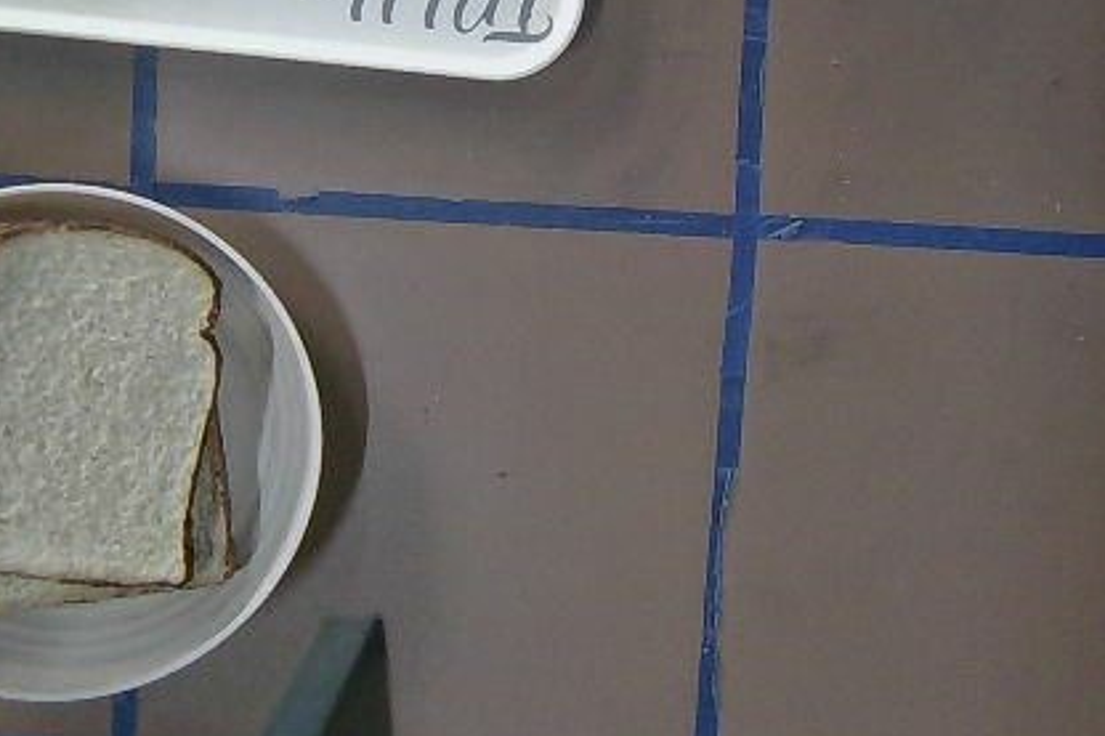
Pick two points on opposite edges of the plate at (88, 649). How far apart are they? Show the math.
True size ≈ 20.5 cm
Edge pixels: (65, 184), (65, 700)
Size in pixels = 700 − 184 = 516 px
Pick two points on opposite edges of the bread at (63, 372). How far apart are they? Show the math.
True size ≈ 13.6 cm
Edge pixels: (32, 574), (86, 225)
Size in pixels = √((86 − 32)² + (574 − 225)²) = 353 px
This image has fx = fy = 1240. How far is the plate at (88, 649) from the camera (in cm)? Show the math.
Distance = focal length × true size / size in pixels = 1240 × 20.5 / 516 = 49.3 cm
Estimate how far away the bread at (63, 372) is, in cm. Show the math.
Distance = focal length × true size / size in pixels = 1240 × 13.6 / 353 = 47.8 cm
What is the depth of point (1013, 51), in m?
0.503
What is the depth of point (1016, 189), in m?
0.508
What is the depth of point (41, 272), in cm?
46.4
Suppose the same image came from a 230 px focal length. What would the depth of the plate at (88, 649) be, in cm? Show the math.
Distance = focal length × true size / size in pixels = 230 × 20.5 / 516 = 9.1 cm
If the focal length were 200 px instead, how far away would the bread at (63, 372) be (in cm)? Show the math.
Distance = focal length × true size / size in pixels = 200 × 13.6 / 353 = 7.7 cm
